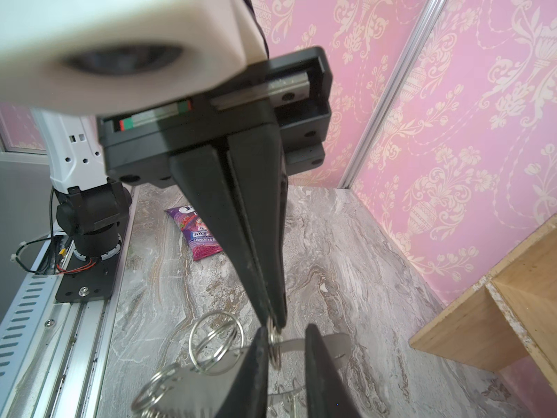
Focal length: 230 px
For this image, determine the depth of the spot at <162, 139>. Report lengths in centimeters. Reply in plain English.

Measured from the camera, the spot at <162, 139> is 9.5 centimeters away.

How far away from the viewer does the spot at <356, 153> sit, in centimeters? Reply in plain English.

In this image, the depth of the spot at <356, 153> is roughly 89.8 centimeters.

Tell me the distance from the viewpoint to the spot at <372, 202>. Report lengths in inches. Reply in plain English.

The estimated depth of the spot at <372, 202> from the camera is 34.0 inches.

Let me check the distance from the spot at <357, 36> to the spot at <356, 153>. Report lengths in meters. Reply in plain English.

The 3D distance between the spot at <357, 36> and the spot at <356, 153> comes to 0.369 meters.

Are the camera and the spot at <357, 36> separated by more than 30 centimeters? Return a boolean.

true

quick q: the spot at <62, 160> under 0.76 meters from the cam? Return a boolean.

true

